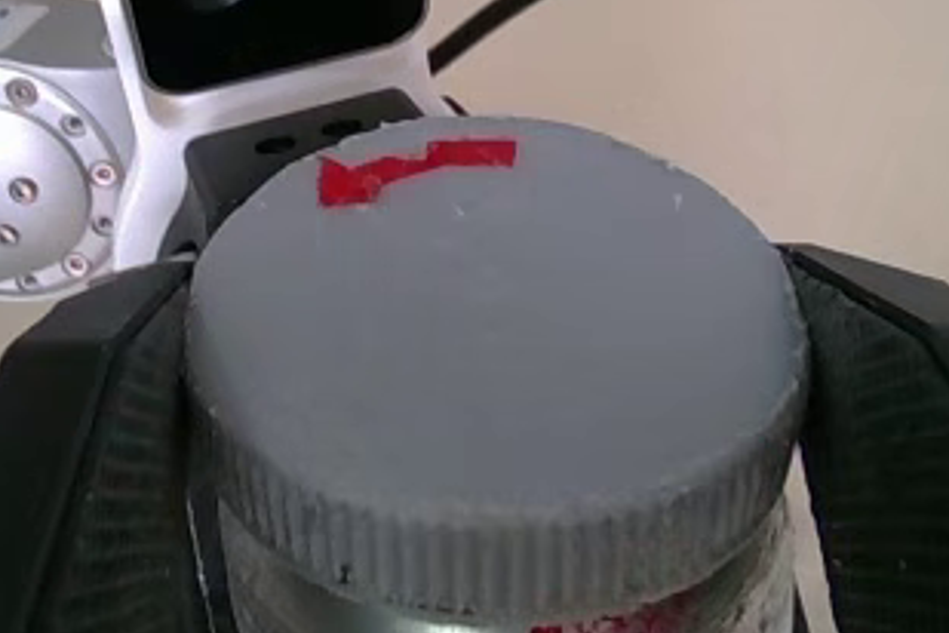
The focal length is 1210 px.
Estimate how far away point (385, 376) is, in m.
0.086
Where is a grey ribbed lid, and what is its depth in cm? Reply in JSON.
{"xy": [499, 391], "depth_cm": 8.5}
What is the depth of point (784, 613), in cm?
9.7
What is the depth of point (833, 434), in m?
0.093
